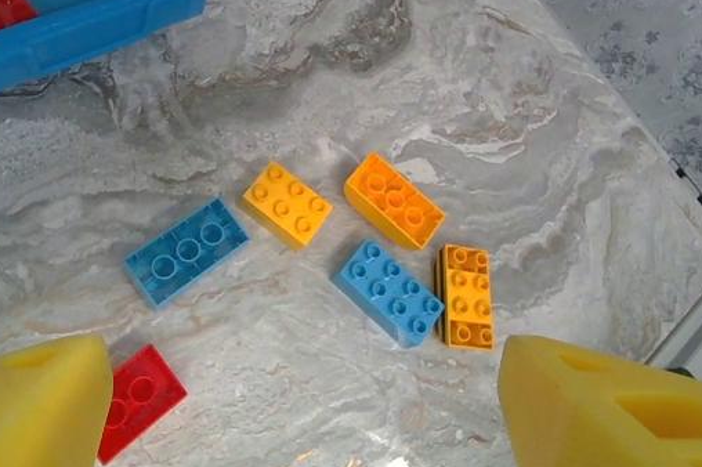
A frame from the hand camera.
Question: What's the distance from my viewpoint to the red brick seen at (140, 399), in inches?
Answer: Depth: 10.3 in.

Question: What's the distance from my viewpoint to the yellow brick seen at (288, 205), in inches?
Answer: Depth: 12.7 in.

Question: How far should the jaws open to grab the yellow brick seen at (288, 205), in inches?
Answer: roughly 1.3 in

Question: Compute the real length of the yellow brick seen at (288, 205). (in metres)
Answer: It measures roughly 0.048 m.

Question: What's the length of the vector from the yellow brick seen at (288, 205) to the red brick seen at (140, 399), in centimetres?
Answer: That's roughly 13.0 cm.

